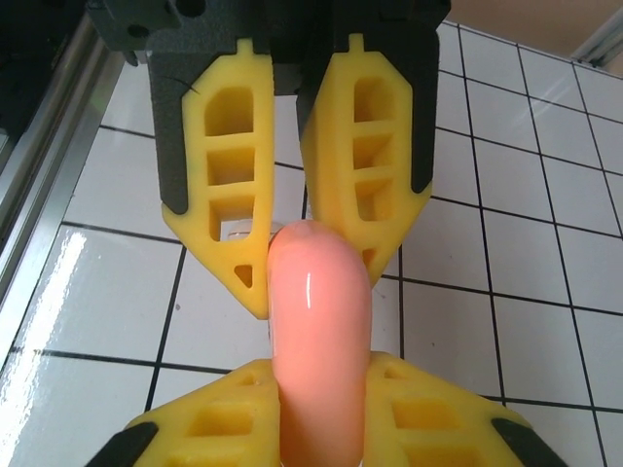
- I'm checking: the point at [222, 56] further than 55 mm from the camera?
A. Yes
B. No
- A
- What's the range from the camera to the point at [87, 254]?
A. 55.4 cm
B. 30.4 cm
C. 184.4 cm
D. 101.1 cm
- B
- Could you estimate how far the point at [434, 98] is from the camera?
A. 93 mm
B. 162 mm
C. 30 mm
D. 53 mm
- A
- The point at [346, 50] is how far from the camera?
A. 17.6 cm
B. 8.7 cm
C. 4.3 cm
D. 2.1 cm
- B
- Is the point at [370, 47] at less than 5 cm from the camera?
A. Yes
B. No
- B
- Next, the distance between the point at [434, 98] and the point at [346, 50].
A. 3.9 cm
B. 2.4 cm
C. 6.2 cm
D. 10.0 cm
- B
